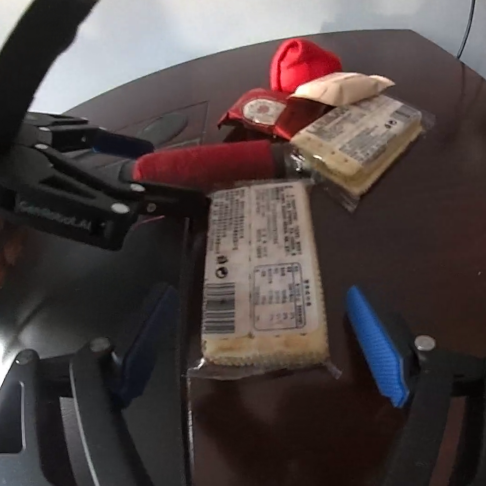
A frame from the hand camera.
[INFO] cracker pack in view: yes
